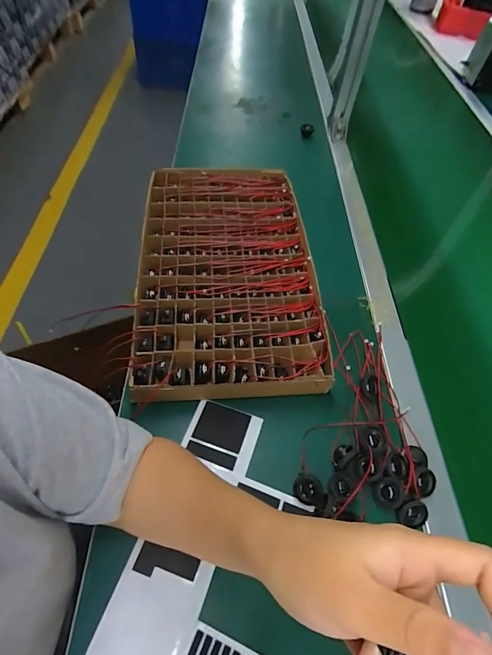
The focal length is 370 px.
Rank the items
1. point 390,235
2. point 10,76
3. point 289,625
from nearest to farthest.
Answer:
point 289,625
point 390,235
point 10,76

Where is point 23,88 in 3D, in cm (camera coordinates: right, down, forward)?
(-129.3, -139.2, 216.1)

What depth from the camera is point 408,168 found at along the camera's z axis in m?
1.223

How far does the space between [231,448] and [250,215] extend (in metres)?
0.380

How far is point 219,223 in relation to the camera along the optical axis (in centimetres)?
61.0

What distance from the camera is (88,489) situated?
0.973 feet

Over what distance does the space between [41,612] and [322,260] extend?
69.6 centimetres

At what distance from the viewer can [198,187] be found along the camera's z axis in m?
0.663

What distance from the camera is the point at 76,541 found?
0.337 meters

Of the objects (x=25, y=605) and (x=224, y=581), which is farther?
(x=224, y=581)

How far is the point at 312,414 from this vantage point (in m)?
0.467

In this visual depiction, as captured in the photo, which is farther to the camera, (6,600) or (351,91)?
(351,91)

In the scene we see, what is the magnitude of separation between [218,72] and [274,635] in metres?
1.328

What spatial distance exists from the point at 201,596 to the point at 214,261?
41.0 centimetres

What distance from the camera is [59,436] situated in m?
0.273

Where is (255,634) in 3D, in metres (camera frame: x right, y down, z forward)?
(0.009, 0.278, 0.337)

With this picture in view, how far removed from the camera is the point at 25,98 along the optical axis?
2.180m

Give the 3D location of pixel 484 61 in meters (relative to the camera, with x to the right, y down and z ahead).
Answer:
(0.739, -0.823, 1.149)

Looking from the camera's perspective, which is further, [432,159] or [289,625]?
[432,159]

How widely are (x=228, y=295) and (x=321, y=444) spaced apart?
0.231 m

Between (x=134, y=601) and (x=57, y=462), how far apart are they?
0.580ft

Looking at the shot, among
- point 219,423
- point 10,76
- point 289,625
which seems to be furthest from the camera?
point 10,76

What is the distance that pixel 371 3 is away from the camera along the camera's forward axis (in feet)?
2.505
